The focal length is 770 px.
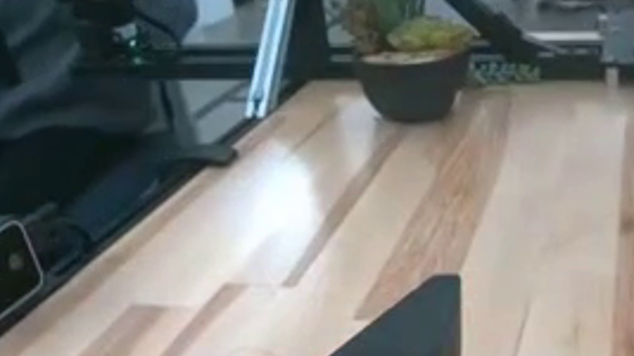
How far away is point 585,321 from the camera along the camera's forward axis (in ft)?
1.22

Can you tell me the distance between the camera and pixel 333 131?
0.68 m

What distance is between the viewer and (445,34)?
0.66 meters

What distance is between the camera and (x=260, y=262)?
1.594 ft

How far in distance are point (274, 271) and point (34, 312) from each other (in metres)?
0.13

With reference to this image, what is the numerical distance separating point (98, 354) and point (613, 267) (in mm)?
278

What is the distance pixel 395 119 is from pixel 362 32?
83 millimetres

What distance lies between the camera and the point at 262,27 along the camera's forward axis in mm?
840

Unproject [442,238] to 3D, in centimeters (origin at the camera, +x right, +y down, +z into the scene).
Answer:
(7.9, 3.8, 47.6)

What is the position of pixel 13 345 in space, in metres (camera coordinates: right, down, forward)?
(-0.156, 0.088, 0.446)

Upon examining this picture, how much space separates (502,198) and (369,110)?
23.1 cm

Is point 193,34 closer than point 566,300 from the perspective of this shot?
No

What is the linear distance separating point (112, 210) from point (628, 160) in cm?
38.3

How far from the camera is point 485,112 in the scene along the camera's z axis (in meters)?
0.67

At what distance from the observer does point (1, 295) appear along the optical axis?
0.45 m

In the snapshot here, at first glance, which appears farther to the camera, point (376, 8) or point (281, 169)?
point (376, 8)

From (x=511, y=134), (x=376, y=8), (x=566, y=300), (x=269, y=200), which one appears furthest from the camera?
(x=376, y=8)

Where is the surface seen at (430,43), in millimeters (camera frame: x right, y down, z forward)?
(99, -116, 655)

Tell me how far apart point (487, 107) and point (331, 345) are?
35.3 centimetres

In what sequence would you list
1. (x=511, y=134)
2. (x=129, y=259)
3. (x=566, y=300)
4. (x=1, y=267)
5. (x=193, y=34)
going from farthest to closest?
(x=193, y=34) > (x=511, y=134) > (x=129, y=259) > (x=1, y=267) > (x=566, y=300)

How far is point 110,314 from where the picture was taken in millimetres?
457

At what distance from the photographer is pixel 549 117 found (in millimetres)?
638

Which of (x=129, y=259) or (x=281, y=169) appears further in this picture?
(x=281, y=169)
